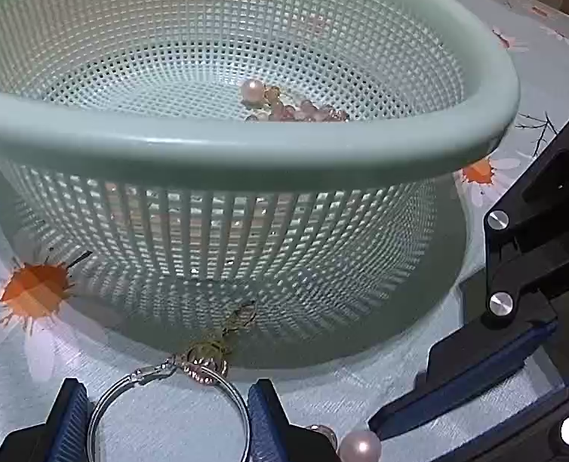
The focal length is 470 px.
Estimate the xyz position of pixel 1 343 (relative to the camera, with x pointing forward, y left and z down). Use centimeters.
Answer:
(11.2, 8.0, 3.2)

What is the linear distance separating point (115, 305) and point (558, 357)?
0.16m

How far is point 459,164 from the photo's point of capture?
0.315 feet

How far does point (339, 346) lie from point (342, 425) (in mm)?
27

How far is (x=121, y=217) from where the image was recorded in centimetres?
10.1

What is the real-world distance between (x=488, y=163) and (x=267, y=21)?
138 mm

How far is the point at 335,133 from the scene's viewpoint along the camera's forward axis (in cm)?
8.1

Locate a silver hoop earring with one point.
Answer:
[169, 444]

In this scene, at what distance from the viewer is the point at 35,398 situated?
10.6 centimetres

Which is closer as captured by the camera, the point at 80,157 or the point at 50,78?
the point at 80,157

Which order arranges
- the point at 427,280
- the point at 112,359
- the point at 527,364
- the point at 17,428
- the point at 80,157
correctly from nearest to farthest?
the point at 80,157 → the point at 17,428 → the point at 112,359 → the point at 527,364 → the point at 427,280

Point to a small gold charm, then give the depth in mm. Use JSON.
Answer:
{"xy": [210, 364], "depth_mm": 130}

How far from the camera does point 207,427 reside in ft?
0.38

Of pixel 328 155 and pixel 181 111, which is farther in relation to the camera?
pixel 181 111

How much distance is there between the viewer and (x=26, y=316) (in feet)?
0.40

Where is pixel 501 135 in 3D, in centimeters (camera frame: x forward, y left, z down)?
(10.5, -5.5, -2.4)

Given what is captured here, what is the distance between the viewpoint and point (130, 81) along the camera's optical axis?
0.23 meters

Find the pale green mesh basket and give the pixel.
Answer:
(490,117)

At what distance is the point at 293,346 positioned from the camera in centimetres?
13.9

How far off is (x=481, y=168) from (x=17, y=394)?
0.22m
